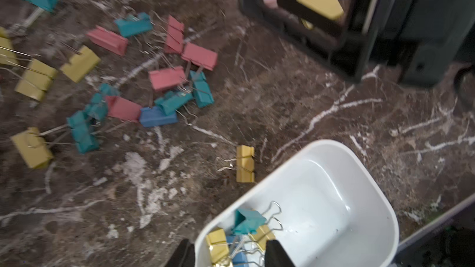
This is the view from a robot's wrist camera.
jaw tip to the teal binder clip near x=250, y=219 distance	0.163 meters
gripper advance to level with the pink clip near x=106, y=39	0.279 meters
planar end effector move to the pink clip near x=106, y=39	left by 0.190 meters and up by 0.077 meters
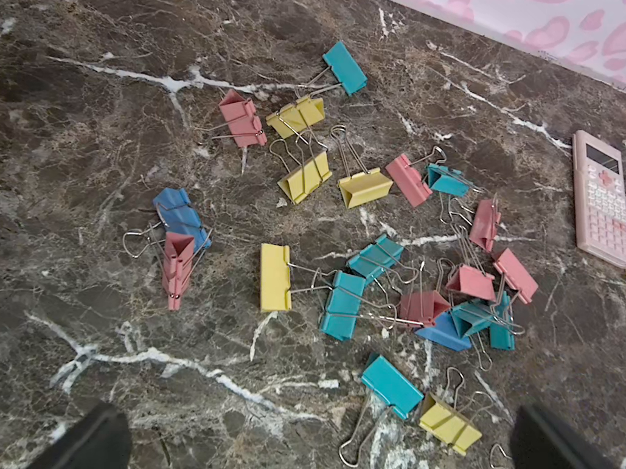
jaw tip to the teal binder clip near x=384, y=380 distance	0.278 meters
gripper advance to level with the blue binder clip near x=380, y=256	0.256 meters
